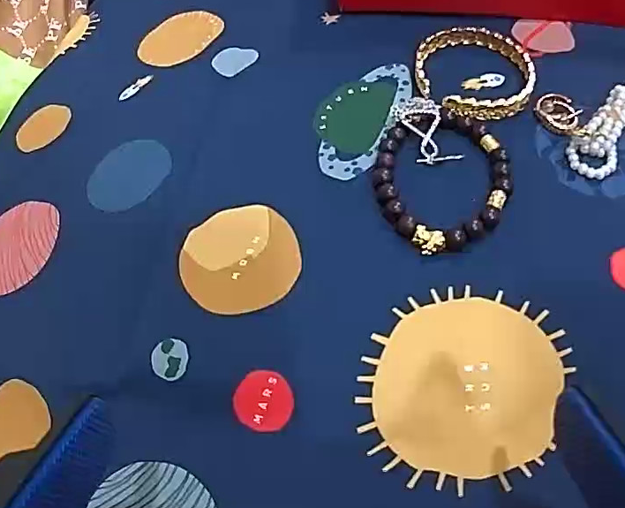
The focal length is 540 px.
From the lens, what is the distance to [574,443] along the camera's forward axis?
3.94 inches

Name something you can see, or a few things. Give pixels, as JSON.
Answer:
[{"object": "gold chain bracelet", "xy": [473, 72]}, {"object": "dark bead bracelet", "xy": [440, 197]}, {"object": "pearl strand", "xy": [599, 130]}]

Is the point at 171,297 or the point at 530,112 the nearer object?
the point at 171,297

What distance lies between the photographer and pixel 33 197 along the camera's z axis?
0.769ft

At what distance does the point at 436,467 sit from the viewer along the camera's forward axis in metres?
0.150

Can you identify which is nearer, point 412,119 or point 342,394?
point 342,394

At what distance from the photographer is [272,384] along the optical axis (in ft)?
0.563

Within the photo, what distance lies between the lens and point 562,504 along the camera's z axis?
0.450 ft

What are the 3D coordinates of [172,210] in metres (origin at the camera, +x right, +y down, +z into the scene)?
(-0.057, -0.017, 0.217)

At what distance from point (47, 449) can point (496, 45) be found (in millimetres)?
255

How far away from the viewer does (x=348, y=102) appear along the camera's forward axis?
240 millimetres

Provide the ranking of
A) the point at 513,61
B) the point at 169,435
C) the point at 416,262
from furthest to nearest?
1. the point at 513,61
2. the point at 416,262
3. the point at 169,435

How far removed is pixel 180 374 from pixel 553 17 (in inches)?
10.05

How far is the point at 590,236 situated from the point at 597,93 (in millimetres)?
85

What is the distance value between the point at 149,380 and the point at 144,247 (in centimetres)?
5.6

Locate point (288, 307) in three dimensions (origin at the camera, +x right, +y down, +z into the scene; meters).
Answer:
(-0.008, 0.018, 0.187)

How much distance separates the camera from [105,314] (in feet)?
0.635

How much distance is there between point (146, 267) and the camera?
0.203 metres
